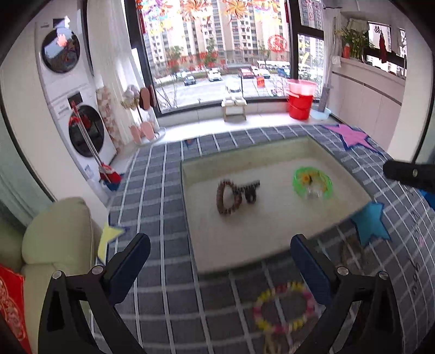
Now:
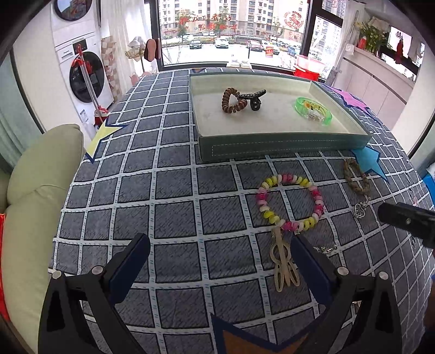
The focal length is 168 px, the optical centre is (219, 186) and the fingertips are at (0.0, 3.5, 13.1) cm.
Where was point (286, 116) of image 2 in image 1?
[284, 203]
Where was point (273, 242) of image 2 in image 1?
[266, 344]
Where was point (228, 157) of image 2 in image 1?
[227, 270]
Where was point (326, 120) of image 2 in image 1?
[326, 192]
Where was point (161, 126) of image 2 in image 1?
[161, 235]
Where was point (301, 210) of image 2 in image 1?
[292, 313]
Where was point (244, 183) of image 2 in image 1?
[241, 298]
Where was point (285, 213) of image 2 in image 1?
[278, 319]
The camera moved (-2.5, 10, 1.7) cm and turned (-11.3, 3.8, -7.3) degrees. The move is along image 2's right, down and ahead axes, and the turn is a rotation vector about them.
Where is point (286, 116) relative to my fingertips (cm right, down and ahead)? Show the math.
Match in image 1: (284, 203)
Lens distortion: too large to triangulate
Estimated depth: about 24.0 cm
Right of the camera: about 11.0 cm
Down from the camera: about -11.3 cm
Offset = (right, down, depth) - fingertips = (11.0, -11.3, 24.0) - (0.0, 3.5, 13.1) = (11.0, -14.8, 10.9) cm
If I closed now, would that point be between the fingertips? no
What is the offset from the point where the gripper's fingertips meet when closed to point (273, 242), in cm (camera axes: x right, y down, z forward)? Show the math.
Match in image 1: (266, 344)
Lens distortion: too large to triangulate
Estimated depth: about 13.2 cm
Right of the camera: about 4.6 cm
Down from the camera: about 4.8 cm
Offset = (right, down, depth) - fingertips = (4.6, 4.8, 13.2) - (0.0, 3.5, 13.1) = (4.6, 1.3, 0.1) cm
If I closed now, would that point be between the fingertips? maybe
